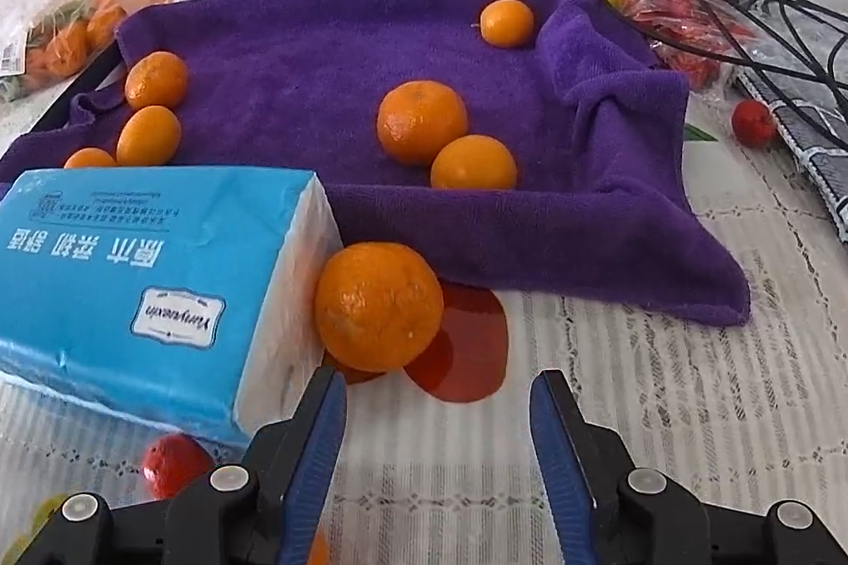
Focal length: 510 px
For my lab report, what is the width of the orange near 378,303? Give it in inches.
About 1.6 inches, judging by the image.
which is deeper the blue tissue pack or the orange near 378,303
The orange, I'd say.
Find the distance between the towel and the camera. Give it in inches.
About 11.8 inches.
